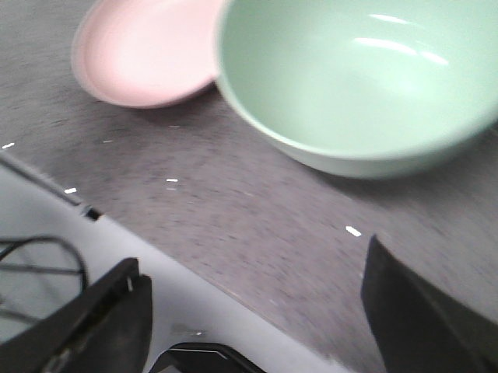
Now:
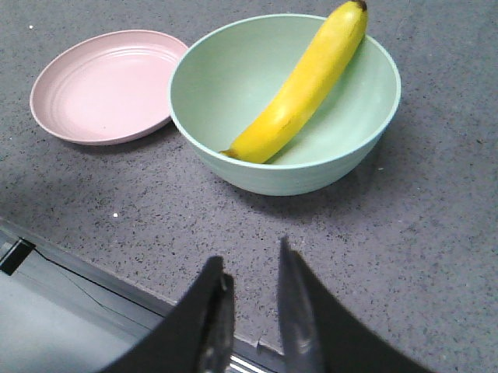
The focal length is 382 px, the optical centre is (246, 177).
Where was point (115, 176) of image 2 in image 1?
[169, 143]
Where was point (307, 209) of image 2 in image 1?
[392, 189]
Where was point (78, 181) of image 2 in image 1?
[134, 148]
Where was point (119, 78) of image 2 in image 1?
[171, 21]
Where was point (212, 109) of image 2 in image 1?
[275, 63]
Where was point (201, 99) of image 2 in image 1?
[261, 52]
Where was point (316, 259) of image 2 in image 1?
[401, 255]
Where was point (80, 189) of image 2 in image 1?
[136, 159]
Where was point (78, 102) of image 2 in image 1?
[130, 54]
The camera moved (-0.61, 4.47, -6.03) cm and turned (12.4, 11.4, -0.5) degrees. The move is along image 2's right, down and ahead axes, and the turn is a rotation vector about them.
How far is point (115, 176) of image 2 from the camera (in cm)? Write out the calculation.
Match in image 1: (169, 143)
Lens distortion: small
Corrected for the turn = (169, 143) rotated by (-12.4, -11.4, 0.5) degrees = (85, 226)
Parallax in y = 226 - 176 = 50 px
Pixels from centre = 226 - 177 = 49 px
Depth = (focal length × move down - pixels from centre × move ahead) / parallax = (382 × 4.47 - 49 × (-6.03)) / 50 = (1707.54 - (-295.47)) / 50 = 2003.01 / 50 = 40.1 cm
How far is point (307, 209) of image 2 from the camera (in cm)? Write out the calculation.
Match in image 1: (392, 189)
Lens distortion: small
Corrected for the turn = (392, 189) rotated by (-12.4, -11.4, 0.5) degrees = (312, 272)
Parallax in y = 272 - 209 = 63 px
Pixels from centre = 272 - 177 = 95 px
Depth = (focal length × move down - pixels from centre × move ahead) / parallax = (382 × 4.47 - 95 × (-6.03)) / 63 = (1707.54 - (-572.85)) / 63 = 2280.39 / 63 = 36.2 cm
